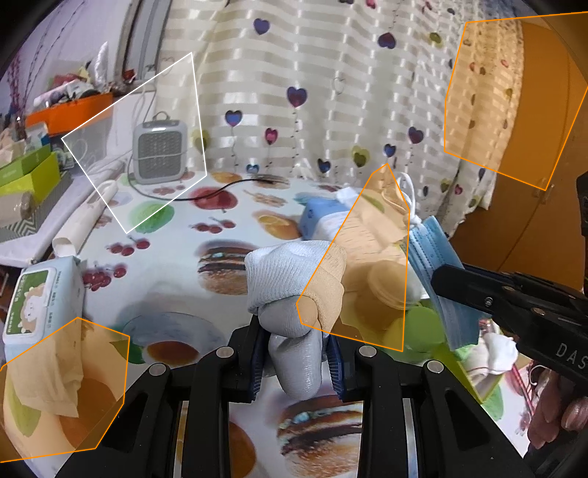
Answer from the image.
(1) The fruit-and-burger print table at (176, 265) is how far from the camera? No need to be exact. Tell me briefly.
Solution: 0.26 m from the camera.
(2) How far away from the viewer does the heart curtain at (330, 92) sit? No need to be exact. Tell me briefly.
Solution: Around 0.52 m.
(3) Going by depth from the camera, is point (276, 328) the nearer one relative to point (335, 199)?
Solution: Yes.
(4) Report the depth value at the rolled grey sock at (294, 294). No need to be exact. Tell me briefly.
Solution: 0.09 m, roughly.
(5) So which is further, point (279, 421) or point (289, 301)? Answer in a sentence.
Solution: Point (279, 421) is more distant.
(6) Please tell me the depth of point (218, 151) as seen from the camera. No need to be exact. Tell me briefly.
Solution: Maybe 0.55 m.
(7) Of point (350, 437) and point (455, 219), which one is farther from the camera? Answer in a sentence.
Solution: Point (455, 219) is the farther one.
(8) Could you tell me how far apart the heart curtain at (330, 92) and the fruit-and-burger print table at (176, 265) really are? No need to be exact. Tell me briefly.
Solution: Straight line: 0.58 m.
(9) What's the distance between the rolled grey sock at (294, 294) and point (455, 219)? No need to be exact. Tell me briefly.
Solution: About 1.09 m apart.
